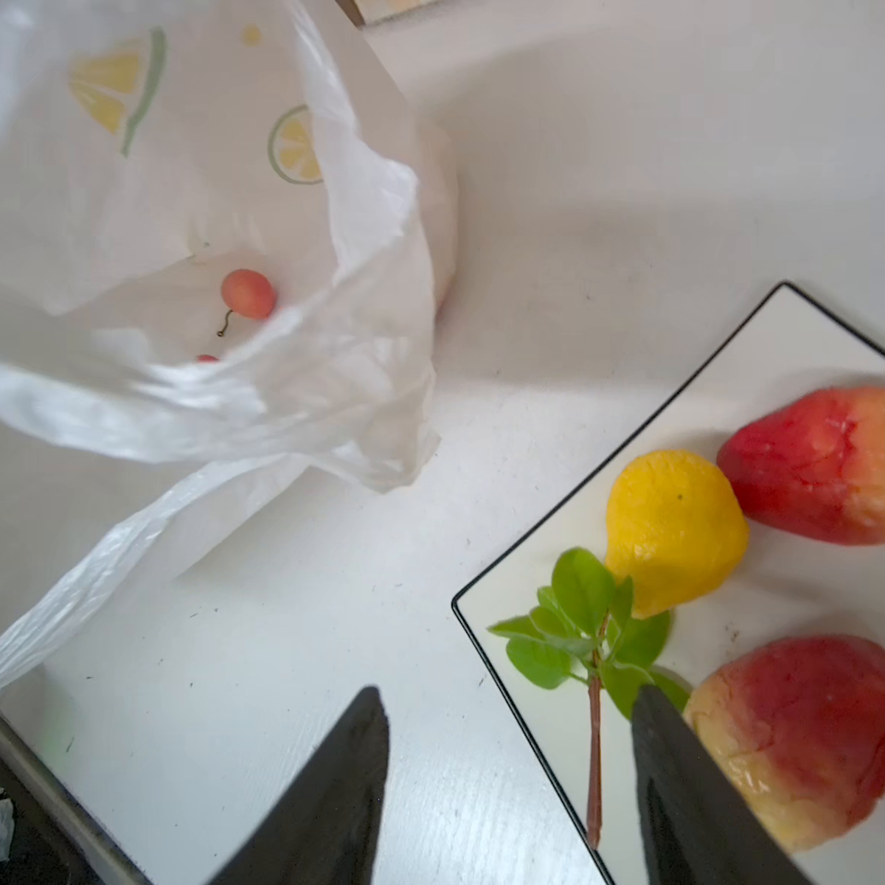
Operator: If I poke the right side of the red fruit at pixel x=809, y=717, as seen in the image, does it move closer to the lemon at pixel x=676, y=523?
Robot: yes
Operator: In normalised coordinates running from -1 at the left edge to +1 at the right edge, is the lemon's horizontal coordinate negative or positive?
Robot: positive
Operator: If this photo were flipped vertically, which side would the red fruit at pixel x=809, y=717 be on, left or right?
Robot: right
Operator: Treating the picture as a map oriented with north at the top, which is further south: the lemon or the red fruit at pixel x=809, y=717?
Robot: the red fruit
